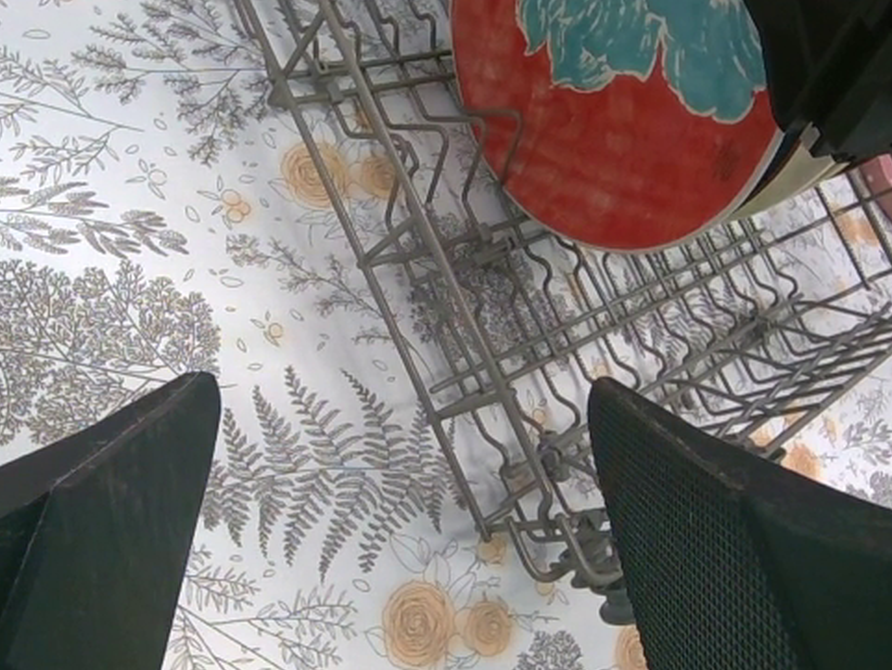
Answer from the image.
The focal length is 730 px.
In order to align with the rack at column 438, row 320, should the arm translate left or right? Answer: right
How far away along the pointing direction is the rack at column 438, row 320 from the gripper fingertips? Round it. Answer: about 17 cm
